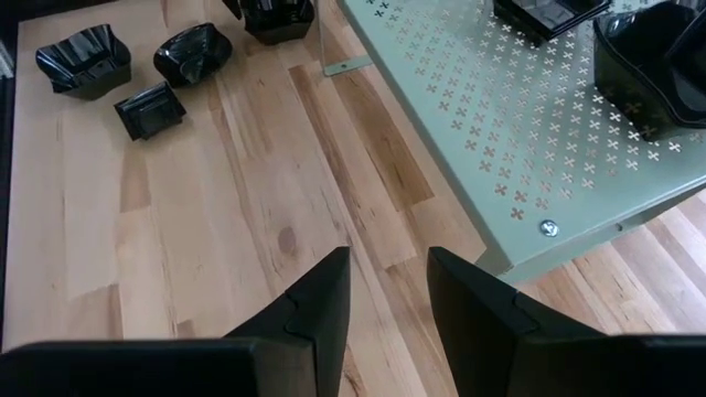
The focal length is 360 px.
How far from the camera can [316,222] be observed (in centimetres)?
35.1

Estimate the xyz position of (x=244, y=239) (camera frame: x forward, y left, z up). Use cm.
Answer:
(34.2, 11.1, -4.0)

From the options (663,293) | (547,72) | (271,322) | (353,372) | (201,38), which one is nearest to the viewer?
(271,322)

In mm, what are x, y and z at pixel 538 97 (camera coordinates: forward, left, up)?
(227, -115, 65)

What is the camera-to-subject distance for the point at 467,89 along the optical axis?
0.750 ft

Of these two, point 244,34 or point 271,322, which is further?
point 244,34

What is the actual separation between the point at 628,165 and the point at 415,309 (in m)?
0.191

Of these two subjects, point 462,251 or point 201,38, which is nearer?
point 462,251

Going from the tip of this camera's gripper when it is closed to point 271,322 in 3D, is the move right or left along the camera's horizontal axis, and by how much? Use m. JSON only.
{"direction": "left", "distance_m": 0.026}

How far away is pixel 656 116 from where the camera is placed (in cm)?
18.7

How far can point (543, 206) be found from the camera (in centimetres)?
19.0

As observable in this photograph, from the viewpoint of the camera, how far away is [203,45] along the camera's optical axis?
0.424 m

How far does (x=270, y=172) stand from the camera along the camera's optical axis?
0.376 m

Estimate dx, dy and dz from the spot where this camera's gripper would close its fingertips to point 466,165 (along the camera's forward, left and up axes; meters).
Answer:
(0.093, -0.050, 0.037)

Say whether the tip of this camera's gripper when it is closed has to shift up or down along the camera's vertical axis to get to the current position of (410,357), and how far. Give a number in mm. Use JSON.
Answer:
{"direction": "down", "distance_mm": 113}

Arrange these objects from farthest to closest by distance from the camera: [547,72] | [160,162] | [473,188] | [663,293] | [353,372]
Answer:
1. [160,162]
2. [663,293]
3. [353,372]
4. [547,72]
5. [473,188]

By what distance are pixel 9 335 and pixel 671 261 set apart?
59.3 cm

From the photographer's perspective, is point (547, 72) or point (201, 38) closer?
point (547, 72)

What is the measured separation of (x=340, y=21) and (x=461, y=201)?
15.24 inches

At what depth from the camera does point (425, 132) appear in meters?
0.216

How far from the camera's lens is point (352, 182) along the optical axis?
371mm

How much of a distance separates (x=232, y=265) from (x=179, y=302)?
0.054 m

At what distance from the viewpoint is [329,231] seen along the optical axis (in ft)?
1.137

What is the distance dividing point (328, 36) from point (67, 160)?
0.338m

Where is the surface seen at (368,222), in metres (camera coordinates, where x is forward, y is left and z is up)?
(0.351, -0.009, -0.023)

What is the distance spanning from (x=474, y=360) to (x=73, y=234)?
405mm

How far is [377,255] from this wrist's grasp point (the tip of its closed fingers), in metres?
0.229
